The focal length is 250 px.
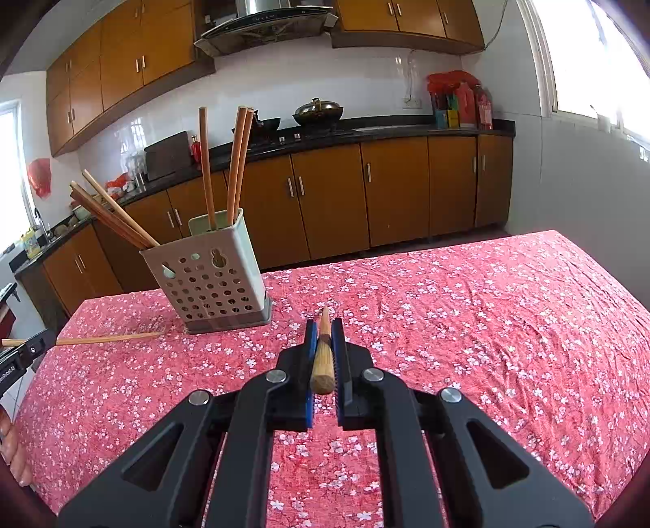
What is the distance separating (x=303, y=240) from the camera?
147.4 centimetres

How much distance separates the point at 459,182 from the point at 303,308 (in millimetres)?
1472

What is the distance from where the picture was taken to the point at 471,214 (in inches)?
58.71

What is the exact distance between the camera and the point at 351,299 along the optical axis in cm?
33.3

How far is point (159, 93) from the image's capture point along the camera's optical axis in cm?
124.7

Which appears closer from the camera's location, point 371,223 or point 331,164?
point 331,164

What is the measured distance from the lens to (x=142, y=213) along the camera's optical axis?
1.231m

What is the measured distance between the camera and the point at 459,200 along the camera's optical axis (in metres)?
1.431

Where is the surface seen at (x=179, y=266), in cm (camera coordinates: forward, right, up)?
(25.3, -16.6, -0.3)

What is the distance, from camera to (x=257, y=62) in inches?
51.96

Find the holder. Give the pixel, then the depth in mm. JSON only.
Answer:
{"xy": [211, 276], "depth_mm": 268}

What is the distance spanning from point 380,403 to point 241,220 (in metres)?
0.244

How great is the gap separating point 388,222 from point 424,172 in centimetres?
38.1

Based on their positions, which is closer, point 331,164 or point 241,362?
point 241,362

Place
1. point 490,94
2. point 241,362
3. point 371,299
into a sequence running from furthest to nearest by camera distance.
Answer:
1. point 490,94
2. point 371,299
3. point 241,362

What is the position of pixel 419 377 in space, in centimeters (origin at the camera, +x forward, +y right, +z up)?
(21.5, 9.3, -11.1)

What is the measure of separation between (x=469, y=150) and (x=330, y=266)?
4.656 ft

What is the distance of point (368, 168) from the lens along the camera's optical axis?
128.8cm
